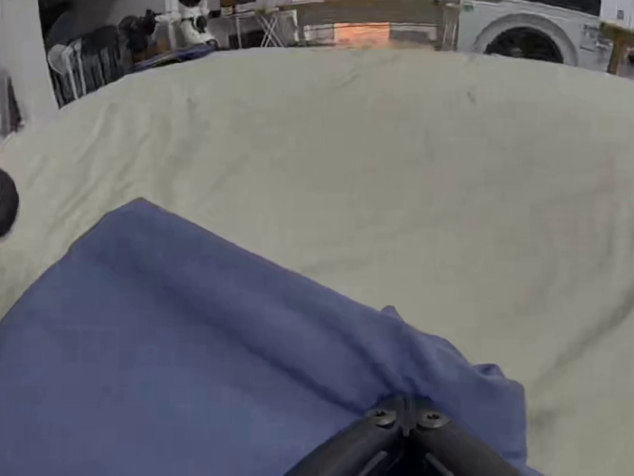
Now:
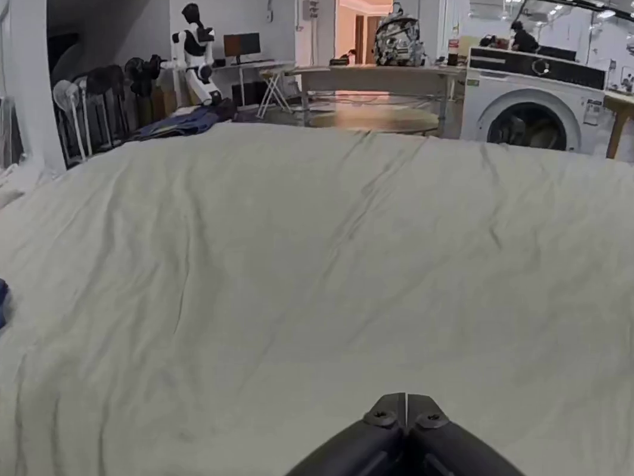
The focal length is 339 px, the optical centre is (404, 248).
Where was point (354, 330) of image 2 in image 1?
[322, 149]
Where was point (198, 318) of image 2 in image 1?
[179, 157]
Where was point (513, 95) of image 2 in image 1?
[507, 20]
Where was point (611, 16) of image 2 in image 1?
out of view
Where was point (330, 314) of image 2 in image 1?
[302, 141]
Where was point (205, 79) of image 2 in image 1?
[201, 28]
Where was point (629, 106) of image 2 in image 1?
[626, 33]
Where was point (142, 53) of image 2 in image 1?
[136, 11]
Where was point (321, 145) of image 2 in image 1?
[312, 55]
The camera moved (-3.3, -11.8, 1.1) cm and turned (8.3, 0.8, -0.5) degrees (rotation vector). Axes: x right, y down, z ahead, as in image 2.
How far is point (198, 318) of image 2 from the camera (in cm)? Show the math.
Match in image 1: (179, 157)
Lens distortion: too large to triangulate
Depth by eye ≈ 28.1 cm
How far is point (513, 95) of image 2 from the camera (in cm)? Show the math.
Match in image 1: (507, 20)
Lens distortion: too large to triangulate
Depth by eye ≈ 125.1 cm
